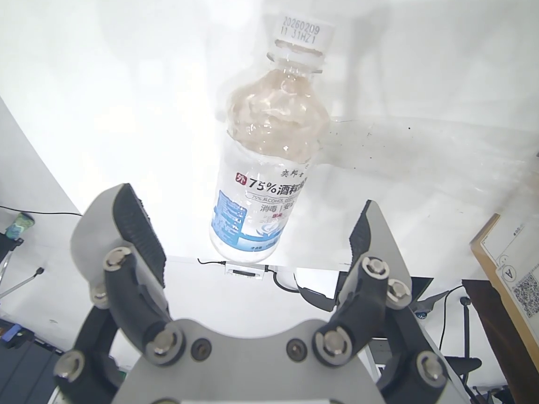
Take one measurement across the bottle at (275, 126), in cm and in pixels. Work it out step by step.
Real size ≈ 16.7 cm
Edge pixels: (243, 263), (302, 17)
Size in pixels = √((302 - 243)² + (263 - 17)²) = 253 px
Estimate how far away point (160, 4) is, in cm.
13.3
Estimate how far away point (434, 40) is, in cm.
12.7
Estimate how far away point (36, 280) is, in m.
2.053
